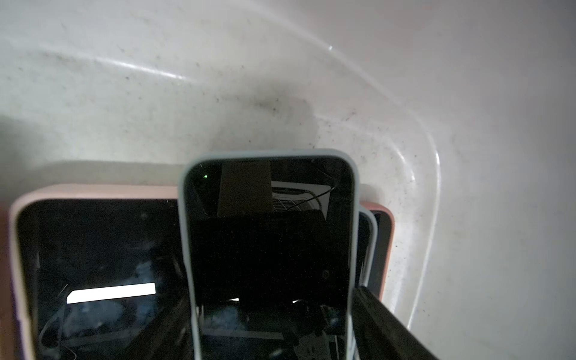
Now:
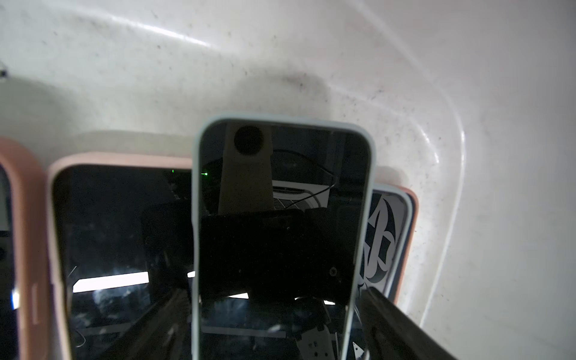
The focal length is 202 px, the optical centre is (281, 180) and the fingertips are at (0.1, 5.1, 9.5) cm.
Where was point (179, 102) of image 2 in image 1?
[150, 130]
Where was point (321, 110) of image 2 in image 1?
[296, 133]
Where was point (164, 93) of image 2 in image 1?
[134, 122]
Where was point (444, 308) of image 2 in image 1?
[426, 323]
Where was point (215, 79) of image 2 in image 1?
[186, 107]
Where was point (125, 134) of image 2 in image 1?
[95, 164]
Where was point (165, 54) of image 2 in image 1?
[134, 84]
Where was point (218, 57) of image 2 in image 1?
[189, 86]
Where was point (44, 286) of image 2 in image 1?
[10, 323]
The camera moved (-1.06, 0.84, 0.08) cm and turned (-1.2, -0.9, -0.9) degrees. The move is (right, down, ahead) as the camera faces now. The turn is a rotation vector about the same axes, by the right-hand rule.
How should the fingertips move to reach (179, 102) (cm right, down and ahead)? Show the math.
In image 1: (150, 130)
Lens distortion: small
With the camera's turn undone = (150, 130) rotated by (1.2, 0.9, 0.9) degrees = (155, 124)
Parallax in x = 155 - 179 = -24 px
Pixels from centre = 155 - 281 = -126 px
Depth = (focal length * move right - pixels from centre * move ahead) / parallax = (202 * (-1.06) - (-126) * 0.08) / (-24) = (-214.12 - (-10.08)) / (-24) = -204.04 / (-24) = 8.5 cm
Right of the camera: about -4.3 cm
Down from the camera: about -3.1 cm
From the fingertips = (right, down, depth) - fingertips = (-4.3, -3.1, 8.5) - (0.1, 5.1, 9.5) = (-4.4, -8.2, -1.0) cm
Would closing now pinch that exact spot? no
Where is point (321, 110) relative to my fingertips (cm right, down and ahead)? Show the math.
In image 1: (296, 133)
Lens distortion: small
With the camera's turn undone = (296, 133) rotated by (1.2, 0.9, 0.9) degrees = (300, 129)
Parallax in x = 300 - 321 = -21 px
Pixels from centre = 300 - 281 = 19 px
Depth = (focal length * move right - pixels from centre * move ahead) / parallax = (202 * (-1.06) - 19 * 0.08) / (-21) = (-214.12 - 1.52) / (-21) = -215.64 / (-21) = 10.3 cm
Right of the camera: about 2.1 cm
Down from the camera: about -3.3 cm
From the fingertips = (right, down, depth) - fingertips = (2.1, -3.3, 10.3) - (0.1, 5.1, 9.5) = (2.0, -8.4, 0.8) cm
Would closing now pinch that exact spot? no
